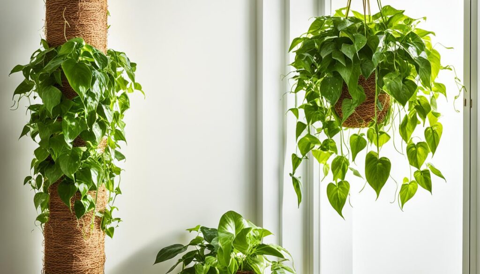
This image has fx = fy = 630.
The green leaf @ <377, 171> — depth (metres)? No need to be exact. Maybe 1.98 metres.
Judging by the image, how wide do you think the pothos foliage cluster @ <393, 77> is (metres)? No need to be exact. Somewhere near 0.53 metres.
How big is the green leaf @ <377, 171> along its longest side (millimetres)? 144 millimetres.
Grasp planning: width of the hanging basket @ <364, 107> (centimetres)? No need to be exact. About 18 centimetres across.
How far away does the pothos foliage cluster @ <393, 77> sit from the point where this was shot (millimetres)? Maybe 1924 millimetres.
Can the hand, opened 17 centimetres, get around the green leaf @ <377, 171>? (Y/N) Y
